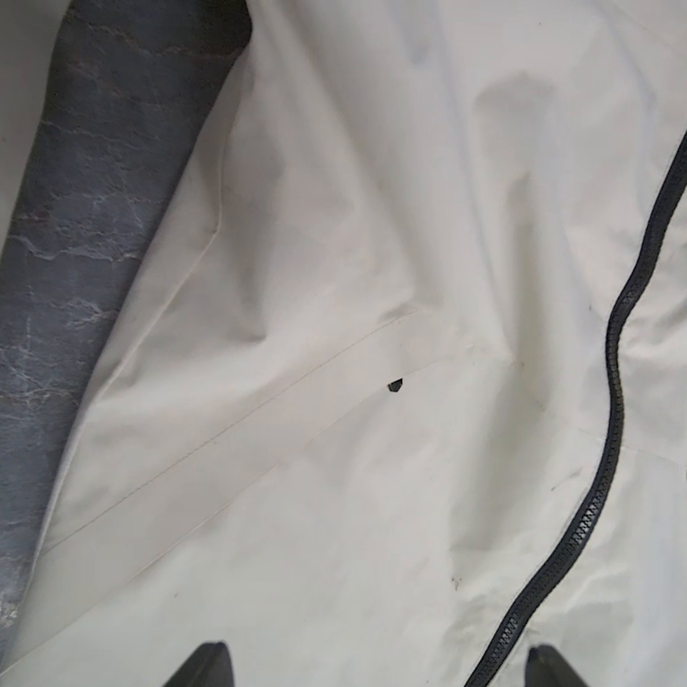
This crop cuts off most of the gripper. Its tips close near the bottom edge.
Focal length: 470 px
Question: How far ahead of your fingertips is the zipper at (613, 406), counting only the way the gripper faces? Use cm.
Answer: 14.4

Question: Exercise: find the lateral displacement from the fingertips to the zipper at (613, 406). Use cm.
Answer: right by 11.7

